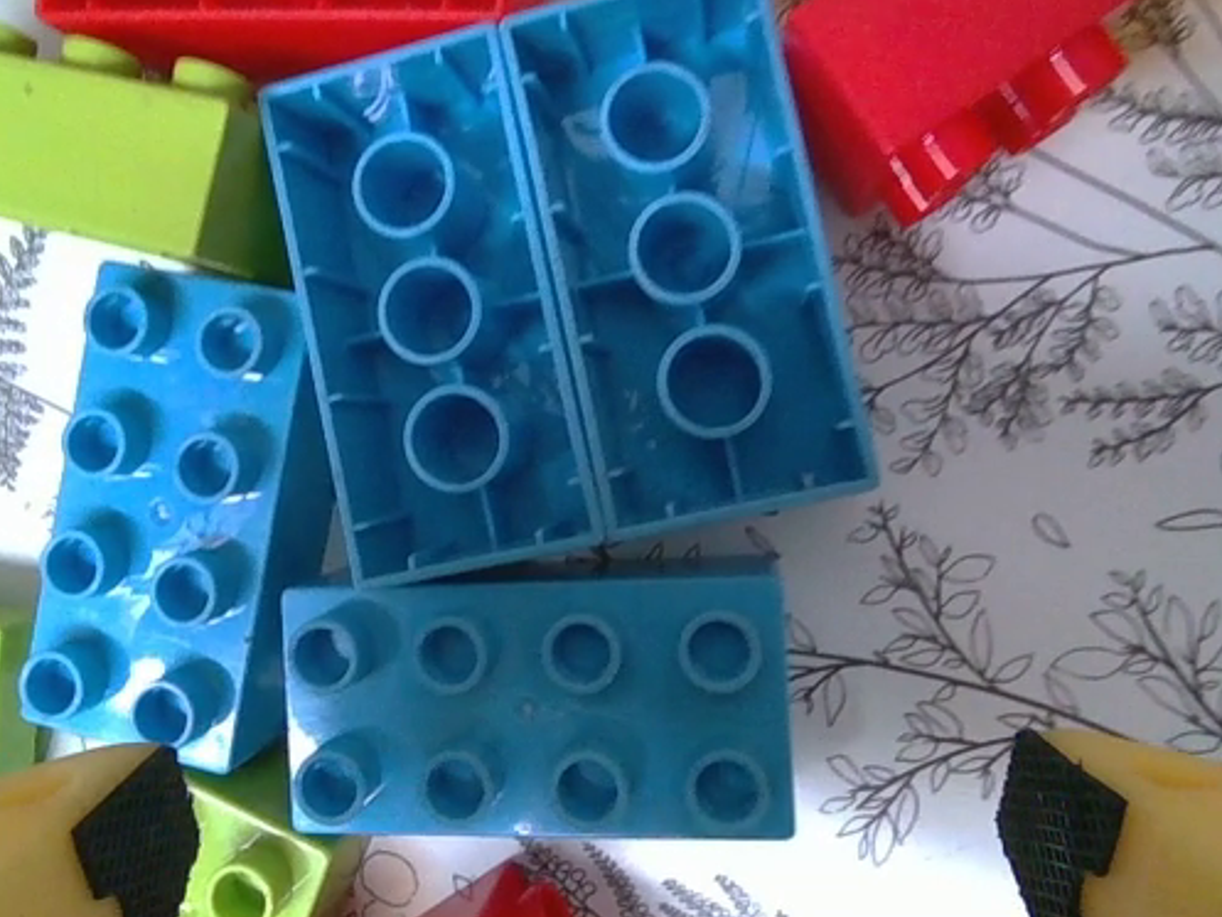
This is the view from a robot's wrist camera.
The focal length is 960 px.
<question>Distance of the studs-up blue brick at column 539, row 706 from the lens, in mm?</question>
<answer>116 mm</answer>
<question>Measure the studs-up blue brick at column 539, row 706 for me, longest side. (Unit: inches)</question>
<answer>2.4 in</answer>
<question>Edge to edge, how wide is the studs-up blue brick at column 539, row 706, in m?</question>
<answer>0.032 m</answer>
